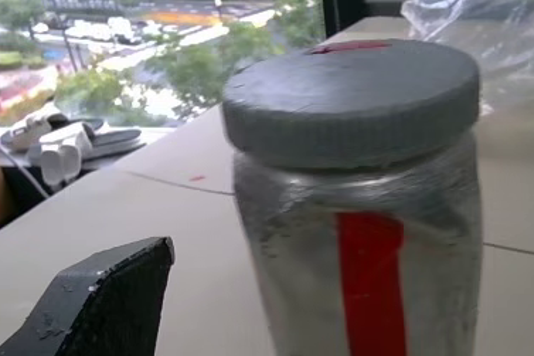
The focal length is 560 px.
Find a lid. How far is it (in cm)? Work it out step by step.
Pixel: (364, 102)
Edges: (224, 117), (477, 93)
Size in pixels = sqrt((477 - 224)^2 + (117 - 93)^2) = 254 px
Physical size: about 4.5 cm
Depth = focal length * physical size / size in pixels = 560 * 4.5 / 254 = 9.9 cm
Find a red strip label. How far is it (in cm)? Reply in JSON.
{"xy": [371, 240], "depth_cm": 9.8}
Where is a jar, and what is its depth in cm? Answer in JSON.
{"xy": [359, 187], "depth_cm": 9.4}
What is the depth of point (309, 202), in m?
0.095
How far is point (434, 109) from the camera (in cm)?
9.3
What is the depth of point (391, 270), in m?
0.102
